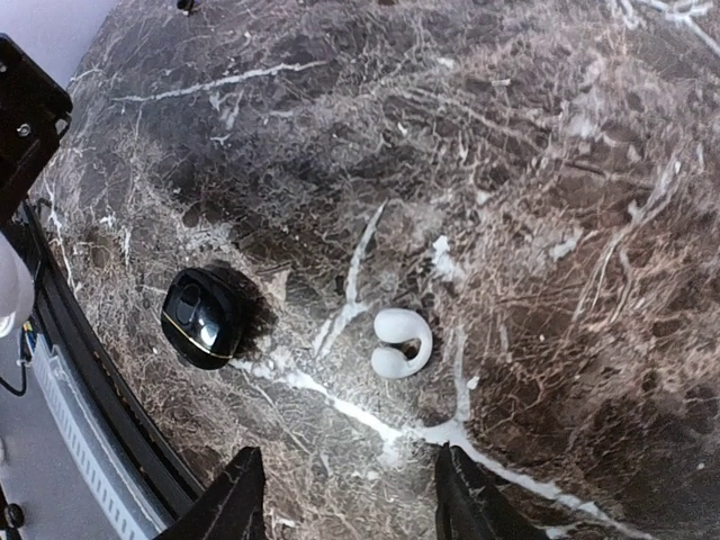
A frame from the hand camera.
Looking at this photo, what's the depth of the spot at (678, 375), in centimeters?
Depth: 9.8 cm.
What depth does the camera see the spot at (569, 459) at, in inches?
Around 4.4 in.
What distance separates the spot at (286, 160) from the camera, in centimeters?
Roughly 19.2 cm from the viewpoint.
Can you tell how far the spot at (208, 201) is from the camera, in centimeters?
I'd say 21.6 cm.
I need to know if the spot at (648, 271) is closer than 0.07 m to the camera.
no
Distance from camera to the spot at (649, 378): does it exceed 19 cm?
no
